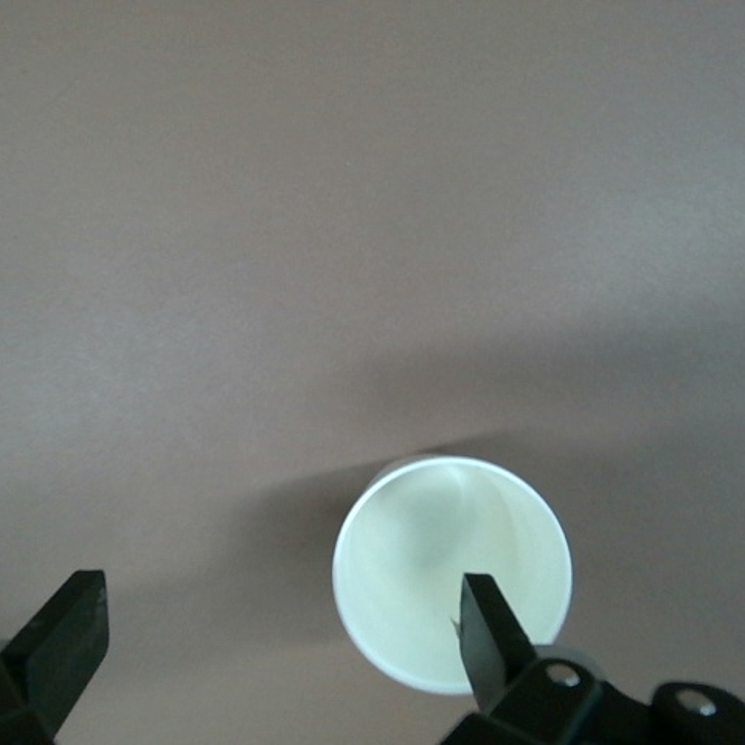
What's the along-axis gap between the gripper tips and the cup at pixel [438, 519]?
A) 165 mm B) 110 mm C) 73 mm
B)
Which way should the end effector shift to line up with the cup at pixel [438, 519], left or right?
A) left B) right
B)
